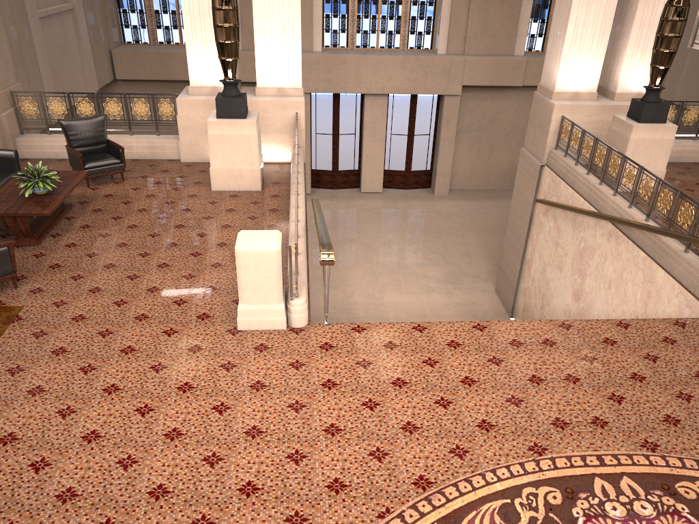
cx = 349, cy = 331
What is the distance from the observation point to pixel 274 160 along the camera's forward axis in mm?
9679

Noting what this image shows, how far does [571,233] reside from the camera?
9.05 m

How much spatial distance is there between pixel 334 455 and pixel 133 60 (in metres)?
14.1

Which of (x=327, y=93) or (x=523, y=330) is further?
(x=327, y=93)

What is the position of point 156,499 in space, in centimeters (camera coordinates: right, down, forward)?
(-121, 106, 378)

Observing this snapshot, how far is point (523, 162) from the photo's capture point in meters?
10.8

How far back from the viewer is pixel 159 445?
4.19 metres

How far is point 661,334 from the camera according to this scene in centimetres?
560

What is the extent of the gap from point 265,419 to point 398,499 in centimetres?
119

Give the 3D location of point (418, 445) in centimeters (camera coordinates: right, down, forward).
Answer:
(49, 81, 426)

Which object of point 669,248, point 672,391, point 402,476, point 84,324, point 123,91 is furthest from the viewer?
point 123,91

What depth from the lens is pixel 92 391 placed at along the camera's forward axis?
4664 mm

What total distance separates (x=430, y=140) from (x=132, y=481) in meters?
14.9

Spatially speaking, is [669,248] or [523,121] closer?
[669,248]

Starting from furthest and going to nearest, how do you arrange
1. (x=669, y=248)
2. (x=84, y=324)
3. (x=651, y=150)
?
(x=651, y=150) → (x=669, y=248) → (x=84, y=324)

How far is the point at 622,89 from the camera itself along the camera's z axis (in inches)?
384

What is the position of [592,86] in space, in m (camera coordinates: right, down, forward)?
(3.91, -3.95, 9.69)

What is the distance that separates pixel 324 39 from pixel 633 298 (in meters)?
11.8

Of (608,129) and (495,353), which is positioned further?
(608,129)

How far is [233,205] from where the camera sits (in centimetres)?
808

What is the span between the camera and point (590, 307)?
27.9ft

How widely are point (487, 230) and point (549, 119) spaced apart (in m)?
5.57

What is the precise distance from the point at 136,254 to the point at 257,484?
3.81m
